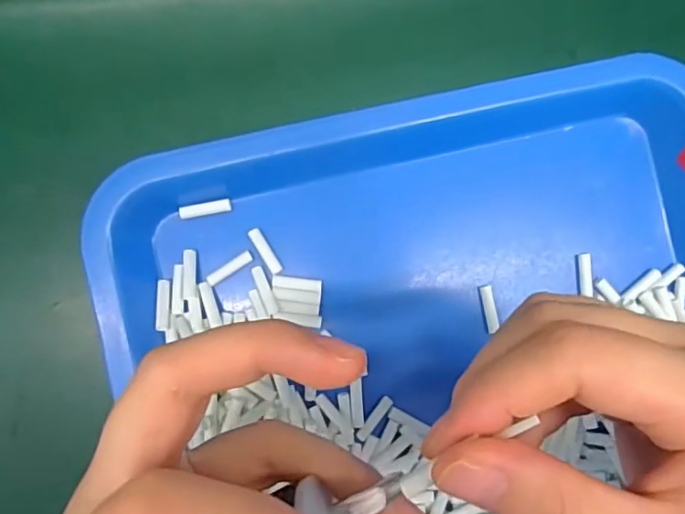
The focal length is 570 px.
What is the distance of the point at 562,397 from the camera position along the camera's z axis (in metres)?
0.121

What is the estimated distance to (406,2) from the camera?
0.272m

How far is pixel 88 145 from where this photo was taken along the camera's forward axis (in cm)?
27.0

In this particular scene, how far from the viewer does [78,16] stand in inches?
10.47

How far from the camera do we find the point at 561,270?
268 mm

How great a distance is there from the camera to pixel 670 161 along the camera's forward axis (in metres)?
0.261

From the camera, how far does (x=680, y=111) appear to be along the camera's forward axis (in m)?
0.249

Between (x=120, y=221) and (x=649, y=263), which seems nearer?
(x=120, y=221)

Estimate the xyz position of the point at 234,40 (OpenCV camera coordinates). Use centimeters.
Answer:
(-5.0, -10.0, 26.8)

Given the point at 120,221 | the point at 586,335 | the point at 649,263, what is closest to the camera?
the point at 586,335

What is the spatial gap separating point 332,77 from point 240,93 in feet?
0.148

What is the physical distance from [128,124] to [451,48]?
0.159 metres

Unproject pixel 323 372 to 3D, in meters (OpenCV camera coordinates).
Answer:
(-0.004, 0.025, 0.125)

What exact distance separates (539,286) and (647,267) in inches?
2.19

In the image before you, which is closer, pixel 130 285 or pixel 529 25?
pixel 130 285

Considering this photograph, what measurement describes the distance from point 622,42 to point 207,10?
0.206 m

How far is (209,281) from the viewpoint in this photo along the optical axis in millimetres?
260

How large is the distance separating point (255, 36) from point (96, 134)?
0.283 feet

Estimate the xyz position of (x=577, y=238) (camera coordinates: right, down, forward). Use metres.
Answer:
(0.119, -0.009, 0.281)

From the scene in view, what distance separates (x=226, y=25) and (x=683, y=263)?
0.244m

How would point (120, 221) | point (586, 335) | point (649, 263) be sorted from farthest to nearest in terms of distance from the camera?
point (649, 263) > point (120, 221) > point (586, 335)

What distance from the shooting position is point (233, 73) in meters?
0.272

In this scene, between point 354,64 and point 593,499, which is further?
point 354,64
